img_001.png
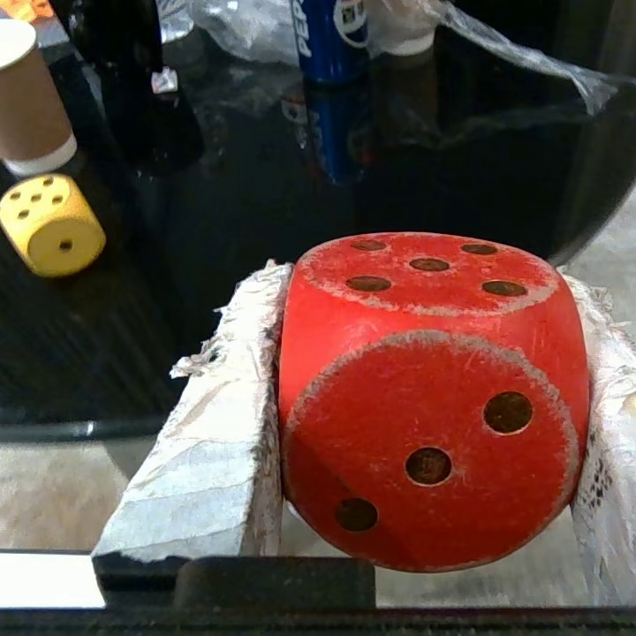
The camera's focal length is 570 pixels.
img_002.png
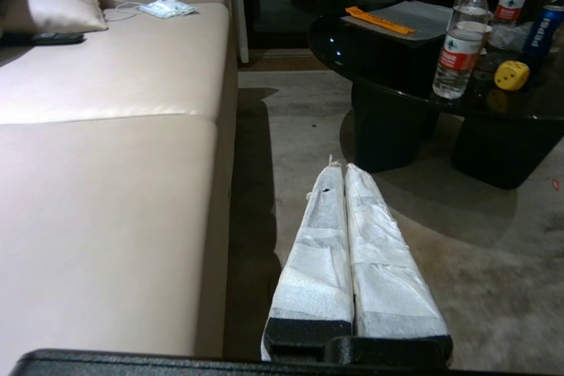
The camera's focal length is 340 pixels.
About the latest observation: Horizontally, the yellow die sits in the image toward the right.
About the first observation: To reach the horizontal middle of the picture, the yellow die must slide right.
